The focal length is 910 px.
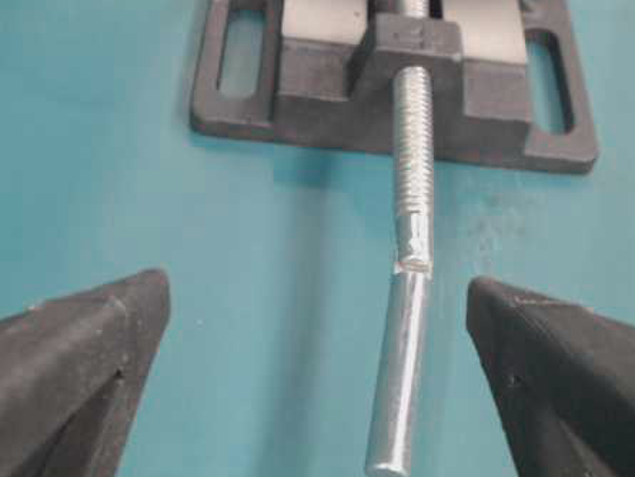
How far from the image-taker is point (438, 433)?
0.291 m

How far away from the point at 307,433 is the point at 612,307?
0.407 ft

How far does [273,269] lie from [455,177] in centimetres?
8.7

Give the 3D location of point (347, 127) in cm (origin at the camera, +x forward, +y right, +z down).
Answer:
(35.4, 1.2, -4.3)

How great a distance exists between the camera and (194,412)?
0.286m

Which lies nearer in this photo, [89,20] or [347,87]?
[347,87]

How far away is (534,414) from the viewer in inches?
5.46

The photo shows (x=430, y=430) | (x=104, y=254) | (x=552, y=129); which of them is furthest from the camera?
(x=552, y=129)

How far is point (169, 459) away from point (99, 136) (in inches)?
5.43

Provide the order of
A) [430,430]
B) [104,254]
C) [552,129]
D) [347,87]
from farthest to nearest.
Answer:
[552,129] > [347,87] > [104,254] > [430,430]

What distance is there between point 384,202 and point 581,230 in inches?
3.02

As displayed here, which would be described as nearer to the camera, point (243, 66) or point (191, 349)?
point (191, 349)

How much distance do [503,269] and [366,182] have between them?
0.062m

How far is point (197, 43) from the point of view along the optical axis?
0.393m

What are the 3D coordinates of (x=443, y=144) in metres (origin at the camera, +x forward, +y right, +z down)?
(0.358, 0.049, -0.037)

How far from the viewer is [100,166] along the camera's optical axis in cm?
34.4

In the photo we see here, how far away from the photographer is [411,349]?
245mm

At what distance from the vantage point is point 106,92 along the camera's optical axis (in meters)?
0.368

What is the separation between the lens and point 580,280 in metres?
0.337

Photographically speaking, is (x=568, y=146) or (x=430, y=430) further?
(x=568, y=146)

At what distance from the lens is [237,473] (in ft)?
0.904

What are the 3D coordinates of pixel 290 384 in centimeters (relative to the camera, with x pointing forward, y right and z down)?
(29.6, -0.9, 4.8)

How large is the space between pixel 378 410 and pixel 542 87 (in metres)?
0.218
